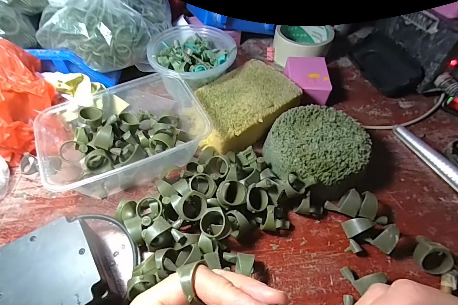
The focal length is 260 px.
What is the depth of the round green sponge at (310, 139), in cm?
29.1
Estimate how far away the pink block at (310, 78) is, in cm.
36.9
